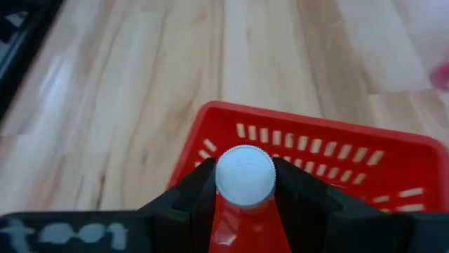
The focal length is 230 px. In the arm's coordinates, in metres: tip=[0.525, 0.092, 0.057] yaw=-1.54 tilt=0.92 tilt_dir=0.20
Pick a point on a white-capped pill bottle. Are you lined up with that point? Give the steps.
White-capped pill bottle: at (245, 174)
Where the gripper would land if lowered vertically: (247, 168)
Gap right in the image ≈ 0.001 m
Gap up in the image ≈ -0.007 m
Image right, in the arm's axes = (cos(yaw), sin(yaw)) = (cos(-1.54), sin(-1.54)) = (0.031, -1.000)
Image up, in the arm's axes = (-sin(yaw), cos(yaw)) = (1.000, 0.031)
Move = gap right × image right + gap up × image up = 0.001 × (0.031, -1.000) + (-0.007) × (1.000, 0.031) = (-0.007, -0.001) m
Target = tip + move = (0.525, 0.092) + (-0.007, -0.001) = (0.518, 0.091) m
Distance to move = √((-0.007)² + (-0.001)²) = 0.007 m
Lined up (within 0.02 m)? 0.007 < 0.02, so yes
